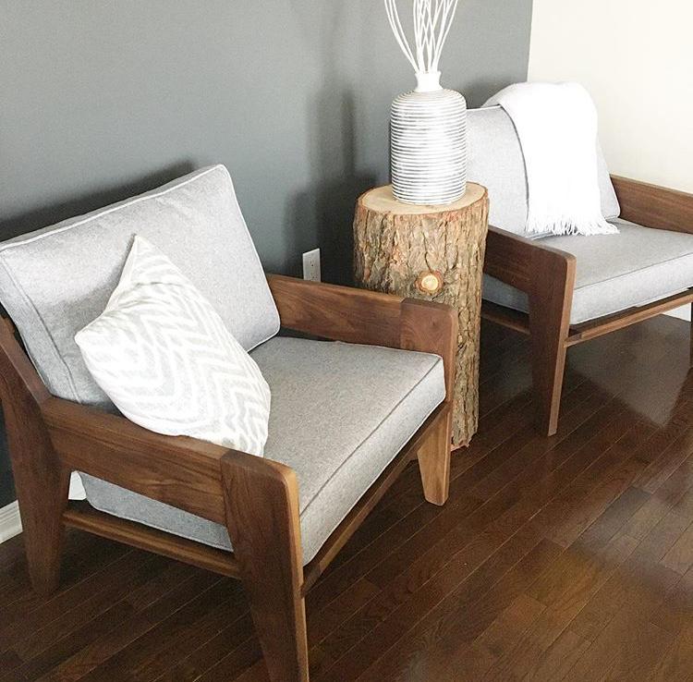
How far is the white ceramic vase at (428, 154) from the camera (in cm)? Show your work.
Edge pixels: (428, 91), (428, 205)
Real size ≈ 27.4 cm
Size in pixels = 205 - 91 = 114 px
Focal length ≈ 810 px
Depth = focal length * real size / size in pixels = 810 * 27.4 / 114 = 194.7 cm
